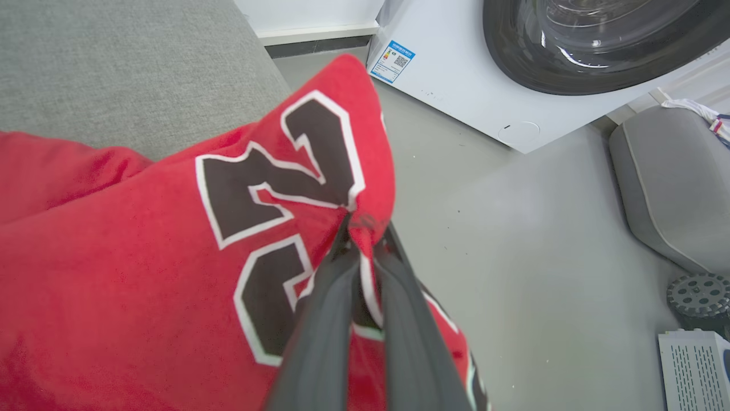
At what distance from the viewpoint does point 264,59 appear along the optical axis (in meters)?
0.217

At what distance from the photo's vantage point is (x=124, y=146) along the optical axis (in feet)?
0.465

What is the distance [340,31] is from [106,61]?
1.922ft

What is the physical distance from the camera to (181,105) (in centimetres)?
16.5

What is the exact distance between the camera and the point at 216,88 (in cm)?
18.2

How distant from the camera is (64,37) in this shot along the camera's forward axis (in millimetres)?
146

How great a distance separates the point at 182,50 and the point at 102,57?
4.4 centimetres

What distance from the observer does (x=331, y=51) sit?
65.9 cm

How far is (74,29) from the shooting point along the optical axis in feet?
0.495

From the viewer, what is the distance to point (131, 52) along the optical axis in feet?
0.532

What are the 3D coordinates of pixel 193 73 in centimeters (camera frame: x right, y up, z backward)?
(-11.1, 8.4, -17.7)

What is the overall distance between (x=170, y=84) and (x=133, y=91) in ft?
0.068

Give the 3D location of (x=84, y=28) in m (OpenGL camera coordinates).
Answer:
(-0.166, 0.103, -0.154)

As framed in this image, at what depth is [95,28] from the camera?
6.19 inches

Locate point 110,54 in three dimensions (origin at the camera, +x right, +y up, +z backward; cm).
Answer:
(-14.9, 8.7, -15.6)

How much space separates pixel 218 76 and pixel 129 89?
0.053 metres

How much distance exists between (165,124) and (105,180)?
0.157ft

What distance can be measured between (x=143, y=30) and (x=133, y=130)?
7.8 cm
